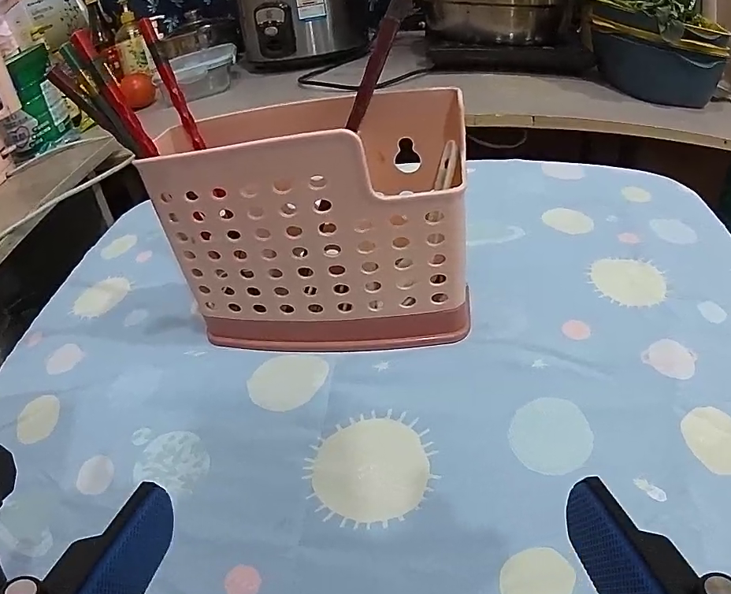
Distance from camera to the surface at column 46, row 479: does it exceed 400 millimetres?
No
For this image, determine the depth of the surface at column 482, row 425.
256 millimetres
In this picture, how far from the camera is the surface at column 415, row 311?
300 millimetres
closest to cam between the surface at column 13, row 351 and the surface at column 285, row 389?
The surface at column 285, row 389
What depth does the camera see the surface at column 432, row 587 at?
191 millimetres
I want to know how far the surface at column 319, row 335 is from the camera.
319 millimetres
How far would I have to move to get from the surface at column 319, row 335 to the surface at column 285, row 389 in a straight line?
44 millimetres
